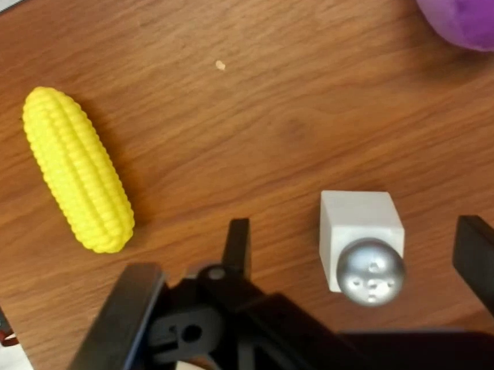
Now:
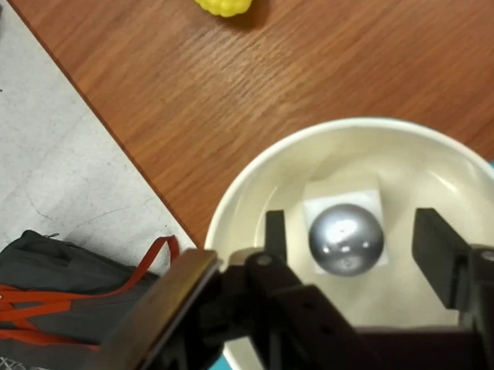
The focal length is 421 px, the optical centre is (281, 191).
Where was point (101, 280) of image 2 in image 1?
hidden
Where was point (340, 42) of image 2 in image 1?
hidden
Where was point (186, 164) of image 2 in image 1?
[47, 329]
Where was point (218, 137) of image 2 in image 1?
[79, 318]
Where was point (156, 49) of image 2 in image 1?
[41, 230]
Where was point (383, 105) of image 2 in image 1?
hidden
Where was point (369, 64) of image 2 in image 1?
hidden
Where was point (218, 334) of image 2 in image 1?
on the gripper
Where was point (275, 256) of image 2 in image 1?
on the gripper
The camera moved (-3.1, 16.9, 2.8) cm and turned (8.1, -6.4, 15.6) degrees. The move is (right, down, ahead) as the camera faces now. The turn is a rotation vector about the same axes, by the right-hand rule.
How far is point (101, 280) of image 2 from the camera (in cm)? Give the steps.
Same point in image 1: hidden, so can't triangulate
Depth ≈ 87.6 cm
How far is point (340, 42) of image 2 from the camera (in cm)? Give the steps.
Same point in image 1: hidden, so can't triangulate
Depth ≈ 20.9 cm
